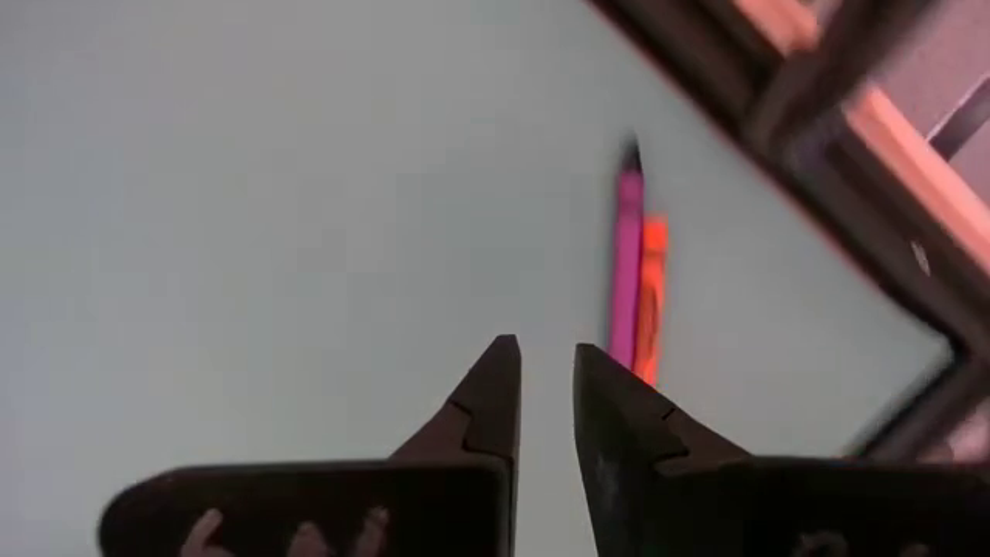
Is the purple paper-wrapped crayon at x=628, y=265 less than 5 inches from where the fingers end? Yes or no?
yes

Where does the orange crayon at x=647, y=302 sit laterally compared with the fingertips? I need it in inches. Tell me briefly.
Maybe 1.5 inches to the right.

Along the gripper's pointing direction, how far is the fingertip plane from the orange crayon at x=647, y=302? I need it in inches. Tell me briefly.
Looks like 2.4 inches.

